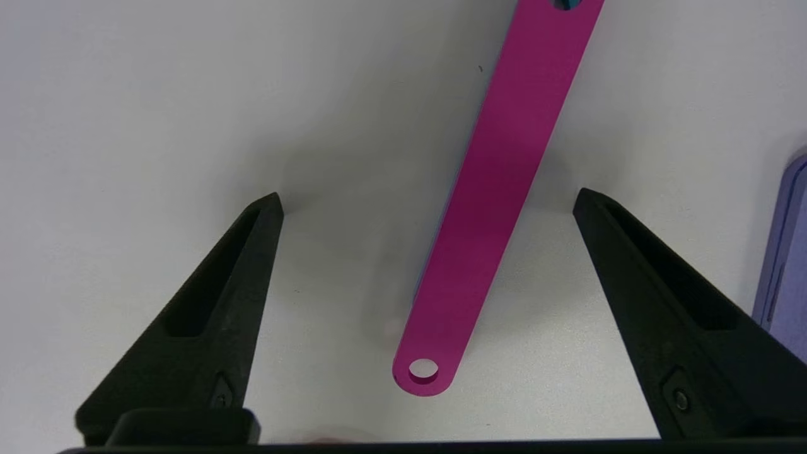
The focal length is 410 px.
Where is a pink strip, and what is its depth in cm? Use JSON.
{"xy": [550, 32], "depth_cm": 10.7}
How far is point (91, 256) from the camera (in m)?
0.137
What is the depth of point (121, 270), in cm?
13.8
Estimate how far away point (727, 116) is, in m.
0.117
